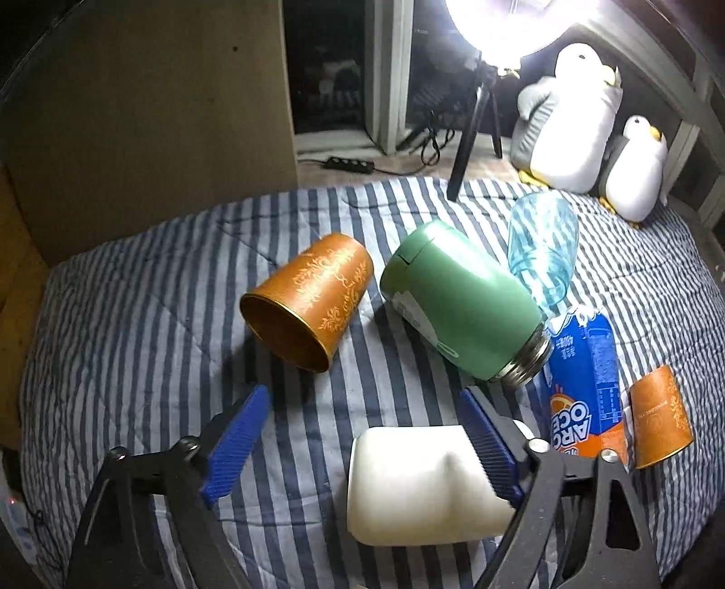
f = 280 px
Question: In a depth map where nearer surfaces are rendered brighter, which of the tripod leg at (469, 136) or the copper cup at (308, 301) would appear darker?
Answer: the tripod leg

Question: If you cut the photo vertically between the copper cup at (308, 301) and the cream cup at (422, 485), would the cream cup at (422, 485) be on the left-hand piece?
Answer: no

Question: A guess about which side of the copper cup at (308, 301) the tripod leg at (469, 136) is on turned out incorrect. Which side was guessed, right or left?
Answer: left

